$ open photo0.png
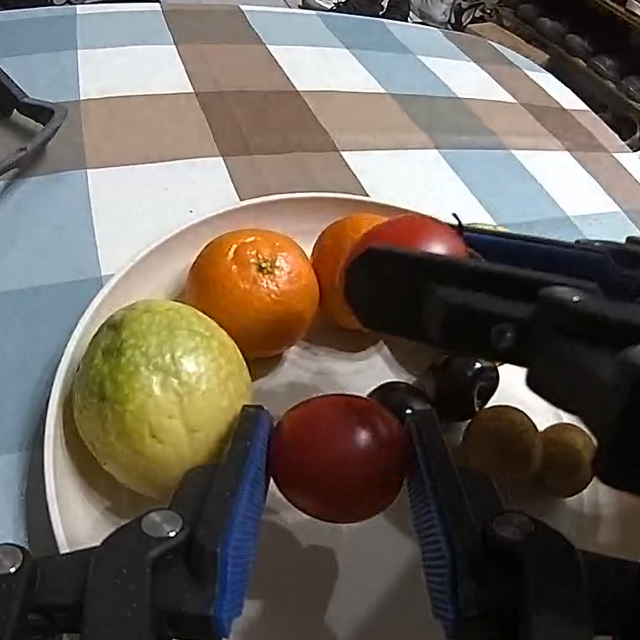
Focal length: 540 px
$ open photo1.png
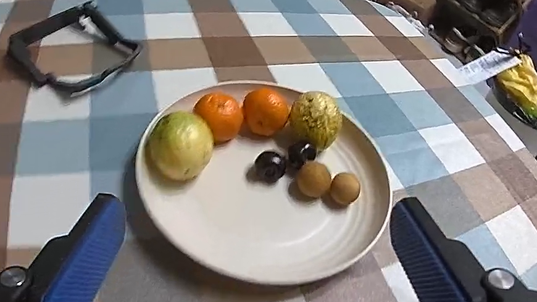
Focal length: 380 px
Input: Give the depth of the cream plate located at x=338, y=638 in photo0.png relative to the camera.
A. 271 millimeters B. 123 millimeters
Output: B
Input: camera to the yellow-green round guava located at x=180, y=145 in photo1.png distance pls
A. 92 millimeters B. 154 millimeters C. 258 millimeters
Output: C
